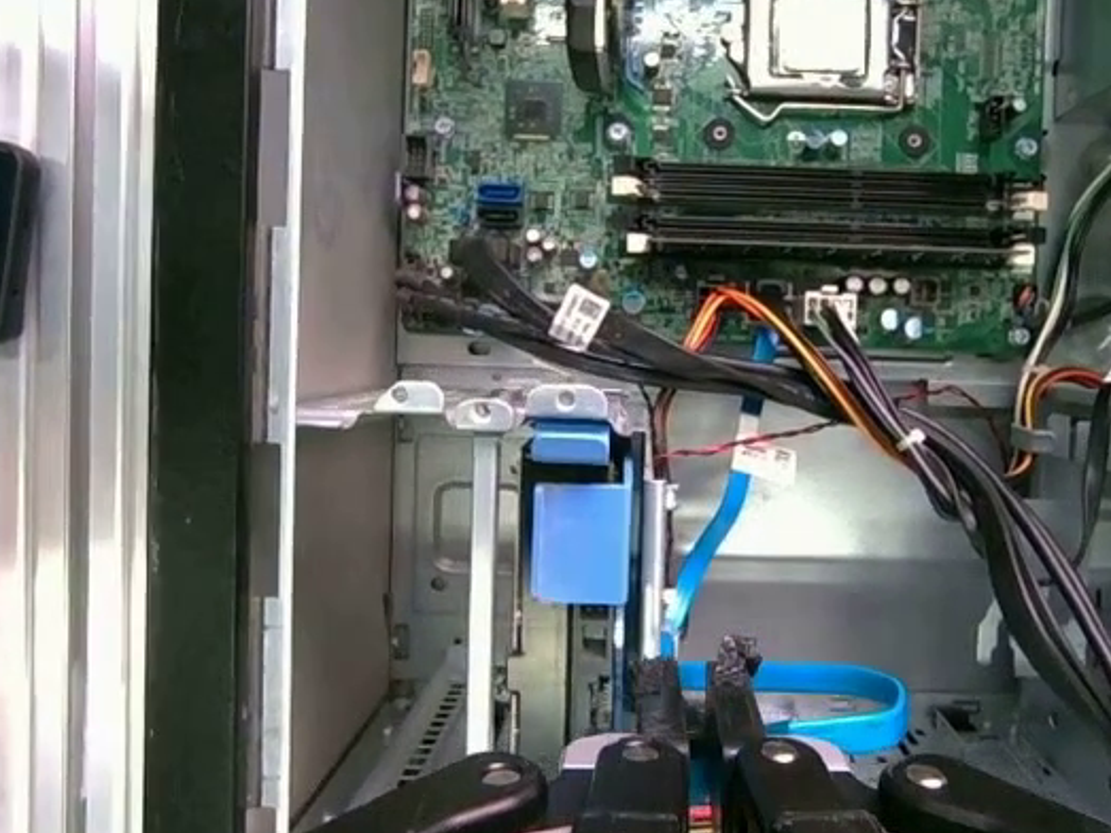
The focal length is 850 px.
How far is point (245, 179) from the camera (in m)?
0.164
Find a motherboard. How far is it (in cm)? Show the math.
Position in the image: (744, 66)
Edge pixels: (408, 79), (1043, 101)
Apparent span = √((1043 − 408)² + (101 − 79)²) = 635 px
Actual span ≈ 24.2 cm
Depth = focal length × actual span ÷ apparent span = 850 × 24.2 ÷ 635 = 32.4 cm
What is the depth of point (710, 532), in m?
0.277
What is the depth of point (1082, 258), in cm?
33.0
